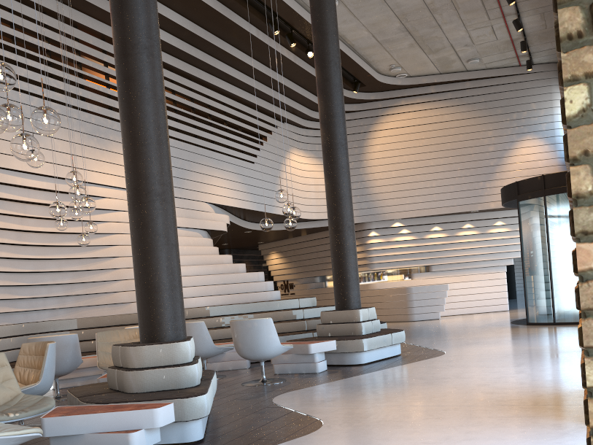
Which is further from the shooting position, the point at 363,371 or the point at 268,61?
the point at 268,61

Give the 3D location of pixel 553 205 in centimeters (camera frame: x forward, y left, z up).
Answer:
(1184, -470, 30)

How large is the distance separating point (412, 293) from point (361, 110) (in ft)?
16.3

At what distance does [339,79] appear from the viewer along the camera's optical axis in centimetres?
940

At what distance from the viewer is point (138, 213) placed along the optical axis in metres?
5.11

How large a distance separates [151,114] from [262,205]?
9.38 m

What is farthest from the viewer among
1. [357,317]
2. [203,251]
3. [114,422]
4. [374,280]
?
[374,280]

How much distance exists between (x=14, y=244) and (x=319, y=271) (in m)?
11.5

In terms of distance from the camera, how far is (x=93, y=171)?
31.9 feet

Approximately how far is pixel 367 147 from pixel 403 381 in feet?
37.3

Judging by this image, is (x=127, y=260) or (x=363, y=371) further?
(x=127, y=260)

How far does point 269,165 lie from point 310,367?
26.3 feet

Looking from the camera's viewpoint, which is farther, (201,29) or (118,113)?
(201,29)

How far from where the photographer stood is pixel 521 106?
16.5 metres

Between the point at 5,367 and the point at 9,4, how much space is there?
593 cm

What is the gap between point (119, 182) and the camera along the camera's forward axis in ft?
33.5

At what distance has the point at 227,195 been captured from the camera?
13204 millimetres

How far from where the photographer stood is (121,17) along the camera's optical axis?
5.28 metres

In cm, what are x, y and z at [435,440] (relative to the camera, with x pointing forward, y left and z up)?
(391, -87, -137)

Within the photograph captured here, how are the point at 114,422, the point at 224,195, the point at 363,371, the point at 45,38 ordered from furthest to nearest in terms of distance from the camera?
the point at 224,195
the point at 45,38
the point at 363,371
the point at 114,422

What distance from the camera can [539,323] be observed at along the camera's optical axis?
12.0m

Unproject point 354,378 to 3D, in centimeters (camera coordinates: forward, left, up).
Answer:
(696, -65, -172)

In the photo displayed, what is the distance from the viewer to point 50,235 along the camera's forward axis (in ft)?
30.4
